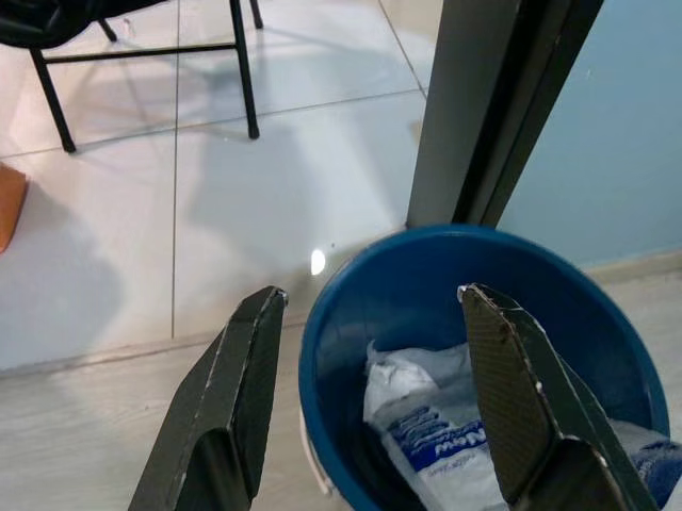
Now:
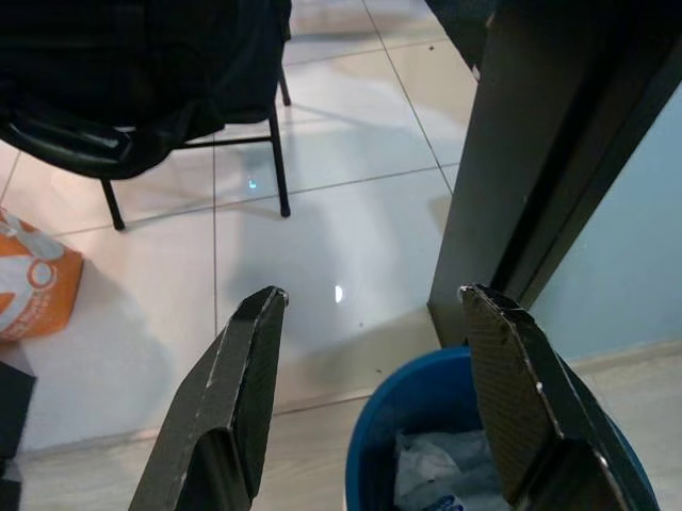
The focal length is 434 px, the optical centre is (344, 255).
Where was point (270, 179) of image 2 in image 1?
[237, 101]
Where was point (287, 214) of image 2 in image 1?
[255, 136]
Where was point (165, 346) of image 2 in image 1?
[117, 269]
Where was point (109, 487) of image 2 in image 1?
[49, 413]
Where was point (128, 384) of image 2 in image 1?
[74, 308]
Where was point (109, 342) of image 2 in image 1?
[54, 265]
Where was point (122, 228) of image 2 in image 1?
[72, 150]
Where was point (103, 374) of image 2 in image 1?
[47, 298]
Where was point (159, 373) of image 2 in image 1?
[109, 296]
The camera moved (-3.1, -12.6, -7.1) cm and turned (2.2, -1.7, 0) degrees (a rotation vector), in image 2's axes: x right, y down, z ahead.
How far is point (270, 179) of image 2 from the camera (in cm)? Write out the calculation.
In image 1: (237, 101)
Lens distortion: small
With the camera's turn undone = (237, 101) rotated by (-2.2, 1.7, 0) degrees = (252, 120)
Disparity in y = 120 - 179 = -59 px
Pixels from centre = 120 - 255 = -135 px
Depth = (focal length * move down - pixels from centre * move ahead) / disparity = (434 * (-12.6) - (-135) * (-7.1)) / (-59) = (-5468.4 - 958.5) / (-59) = -6426.9 / (-59) = 108.9 cm
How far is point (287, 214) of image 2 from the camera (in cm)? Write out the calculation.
In image 1: (255, 136)
Lens distortion: small
With the camera's turn undone = (255, 136) rotated by (-2.2, 1.7, 0) degrees = (269, 154)
Disparity in y = 154 - 214 = -60 px
Pixels from centre = 154 - 255 = -101 px
Depth = (focal length * move down - pixels from centre * move ahead) / disparity = (434 * (-12.6) - (-101) * (-7.1)) / (-60) = (-5468.4 - 717.1) / (-60) = -6185.5 / (-60) = 103.1 cm
